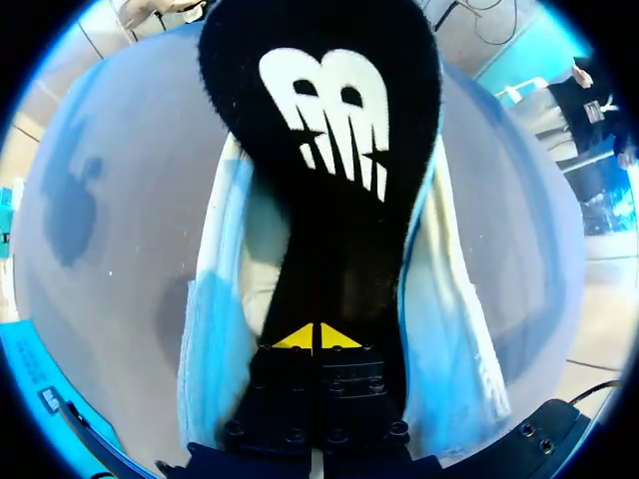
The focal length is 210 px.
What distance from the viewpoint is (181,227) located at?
0.131 metres

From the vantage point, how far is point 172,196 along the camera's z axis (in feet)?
0.432

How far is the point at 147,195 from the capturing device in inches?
5.09

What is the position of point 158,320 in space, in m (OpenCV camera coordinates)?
(-0.124, 0.060, 0.122)

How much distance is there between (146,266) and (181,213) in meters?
0.053

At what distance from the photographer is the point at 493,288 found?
0.501 ft

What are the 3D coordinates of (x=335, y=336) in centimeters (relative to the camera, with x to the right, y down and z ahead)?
(0.8, 4.3, 9.1)

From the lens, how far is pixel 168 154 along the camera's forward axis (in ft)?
0.439

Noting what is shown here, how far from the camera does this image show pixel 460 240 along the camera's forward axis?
15.2 centimetres

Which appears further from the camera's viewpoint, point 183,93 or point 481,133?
point 481,133

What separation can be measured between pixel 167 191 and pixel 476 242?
26.8cm

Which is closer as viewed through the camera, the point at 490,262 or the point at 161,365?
the point at 161,365

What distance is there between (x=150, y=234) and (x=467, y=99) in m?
0.384

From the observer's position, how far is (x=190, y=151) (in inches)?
5.36

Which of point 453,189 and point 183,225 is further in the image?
point 453,189

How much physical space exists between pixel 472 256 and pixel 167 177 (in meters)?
0.269

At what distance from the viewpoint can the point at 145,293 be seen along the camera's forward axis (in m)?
0.123

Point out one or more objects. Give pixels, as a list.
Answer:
- black insole (329, 200)
